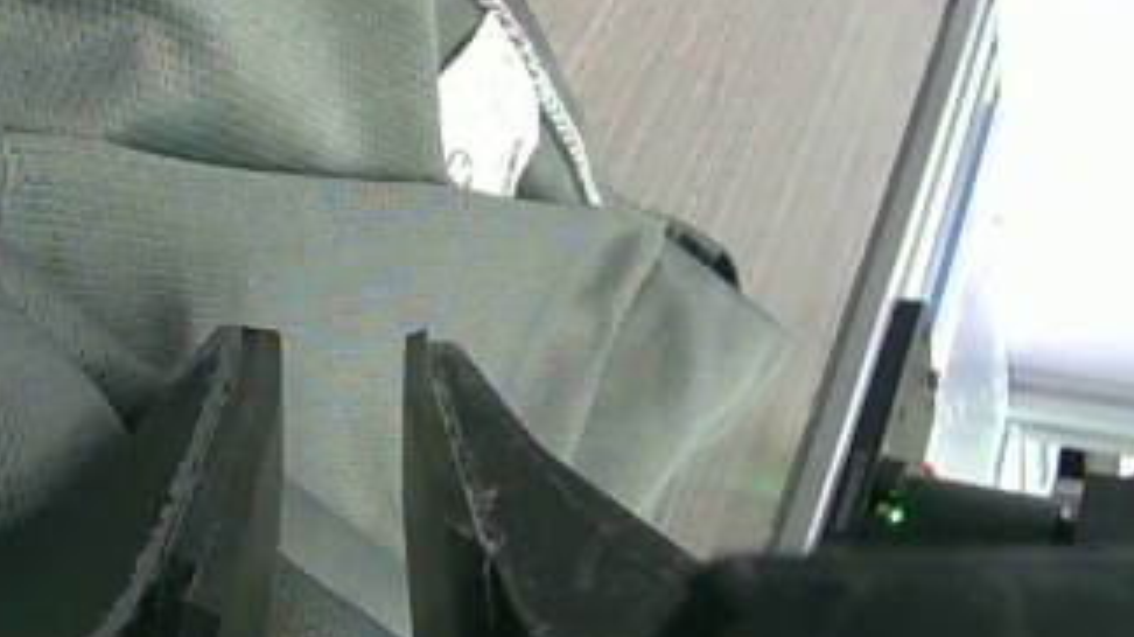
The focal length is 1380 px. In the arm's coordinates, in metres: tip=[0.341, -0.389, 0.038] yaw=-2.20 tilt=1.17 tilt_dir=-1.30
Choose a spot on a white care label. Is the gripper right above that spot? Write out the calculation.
White care label: pixel (488, 110)
Spot straight below the gripper: (154, 334)
Gap right in the image ≈ 0.073 m
Gap up in the image ≈ 0.026 m
Image right, in the arm's axes = (cos(yaw), sin(yaw)) = (cos(-2.20), sin(-2.20)) = (-0.589, -0.808)
Image up, in the arm's axes = (-sin(yaw), cos(yaw)) = (0.808, -0.589)
Move = gap right × image right + gap up × image up = 0.073 × (-0.589, -0.808) + 0.026 × (0.808, -0.589) = (-0.022, -0.074) m
Goal = tip + move = (0.341, -0.389) + (-0.022, -0.074) = (0.319, -0.463) m
Length of the move = √((-0.022)² + (-0.074)²) = 0.077 m
Lined up (within 0.02 m)? 0.077 ≥ 0.02, so no
